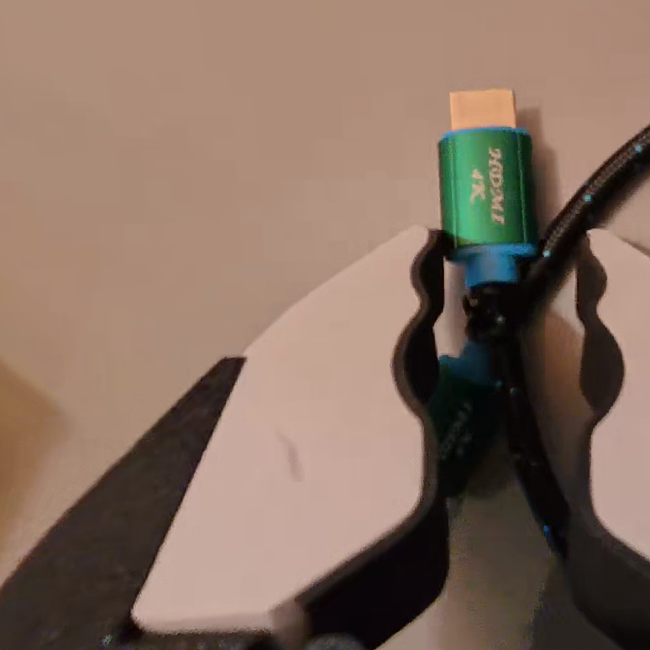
Depth comparison of the spot at (233, 10) and the green HDMI plug @ (481, 187): the farther is the spot at (233, 10).
Measured from the camera, the spot at (553, 279) is 14.0cm away.
The actual distance between the spot at (233, 10) and the spot at (333, 322) is close to 11.9cm.
The spot at (75, 244) has a depth from the camera of 20.8cm.
Taking depth into account, the spot at (301, 438) and the green HDMI plug @ (481, 187) are 7.1cm apart.
